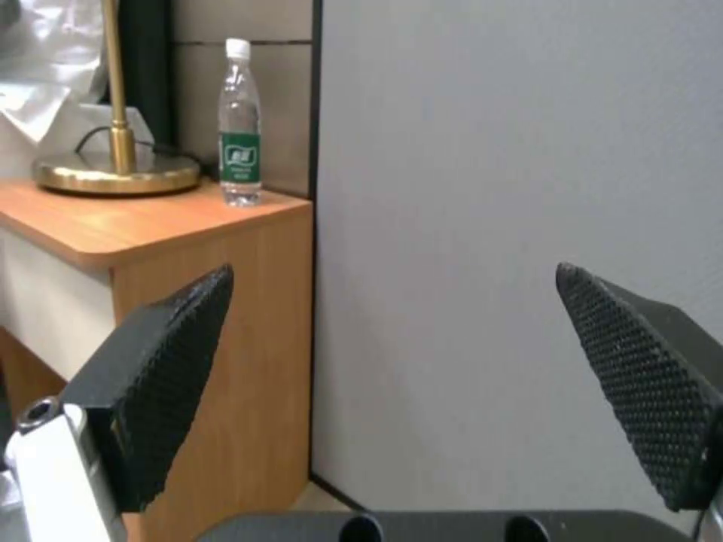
Q1. What depth would a depth sensor at the camera report for point (410, 396) in inches?
A1. 23.2

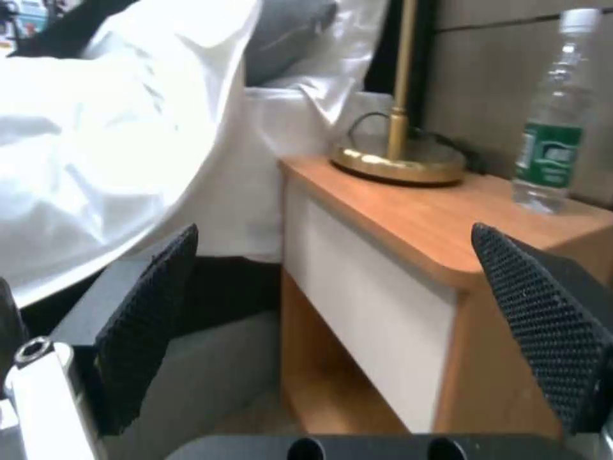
Q2. What depth would a depth sensor at the camera report for point (121, 356) in inches?
A2. 3.0

